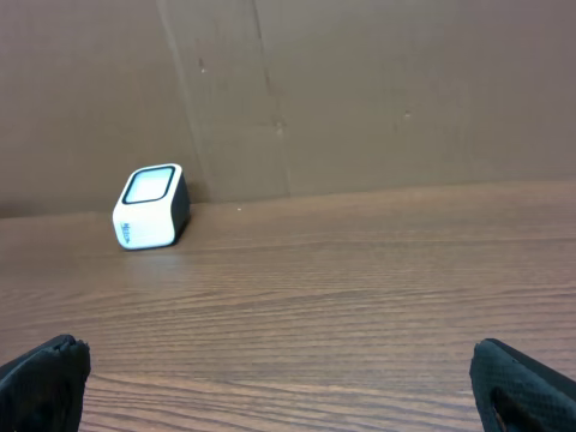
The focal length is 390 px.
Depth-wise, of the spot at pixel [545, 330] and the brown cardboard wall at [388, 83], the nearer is the spot at pixel [545, 330].
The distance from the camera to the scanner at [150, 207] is 55.3 centimeters.
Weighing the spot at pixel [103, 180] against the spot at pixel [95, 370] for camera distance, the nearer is the spot at pixel [95, 370].
